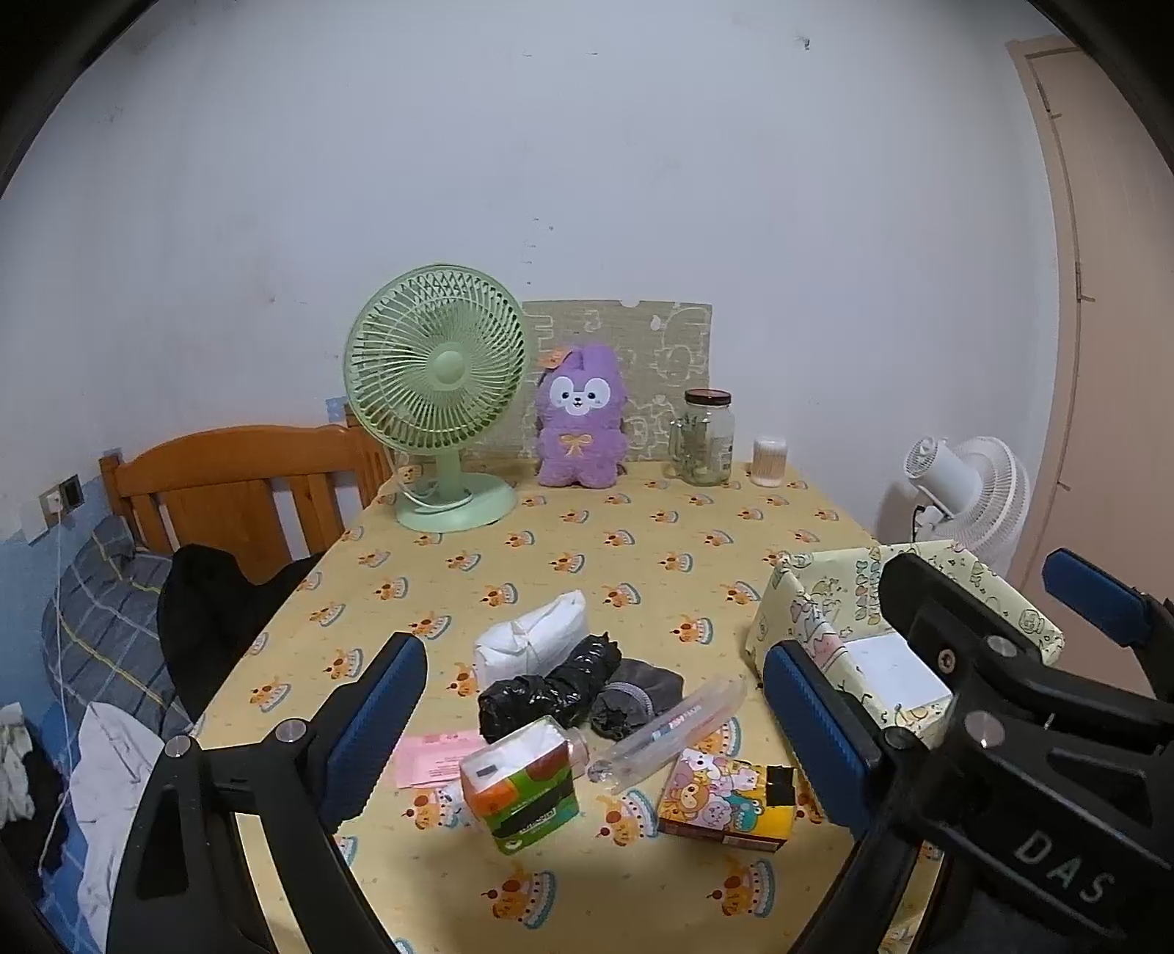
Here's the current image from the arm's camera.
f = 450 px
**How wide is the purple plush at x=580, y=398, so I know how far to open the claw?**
about 12.4 cm

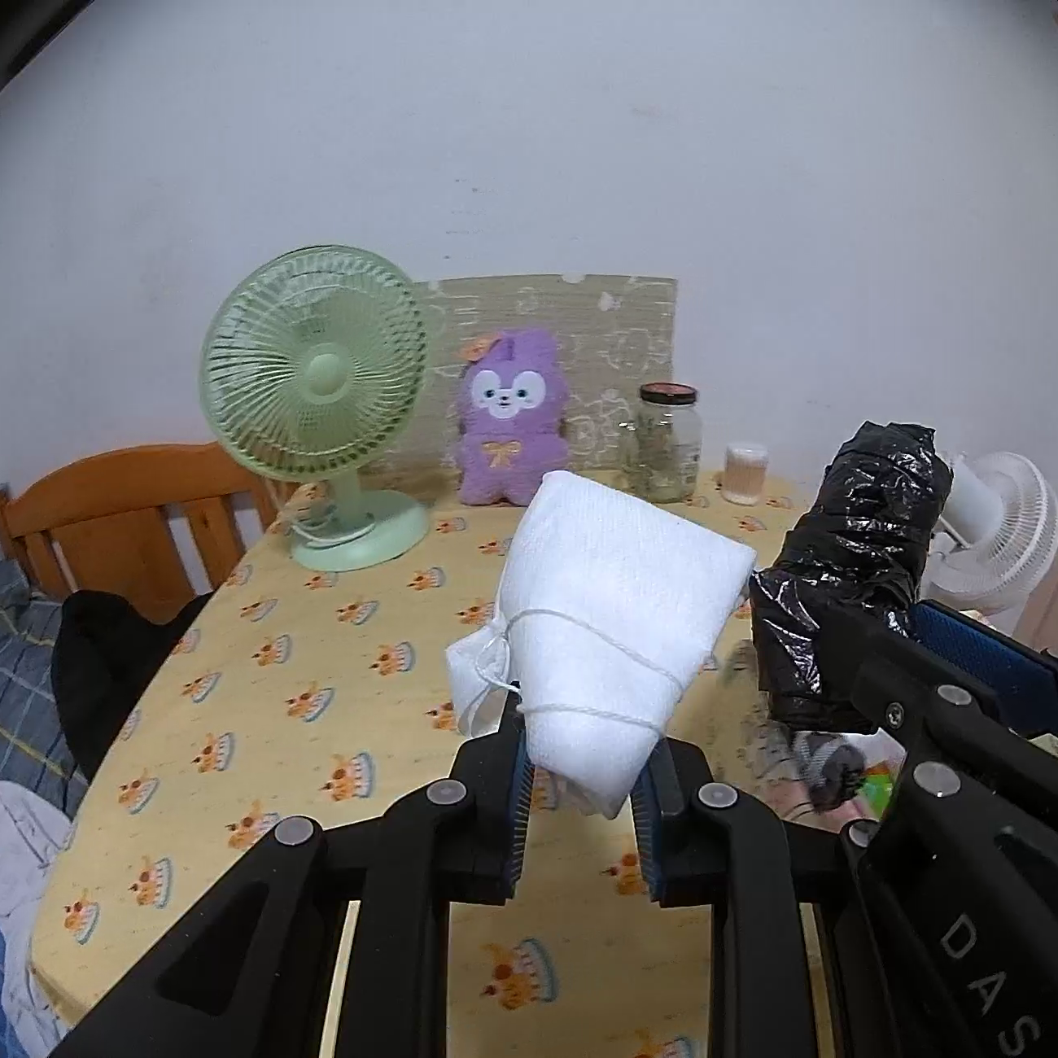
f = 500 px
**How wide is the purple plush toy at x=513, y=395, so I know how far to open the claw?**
about 12.4 cm

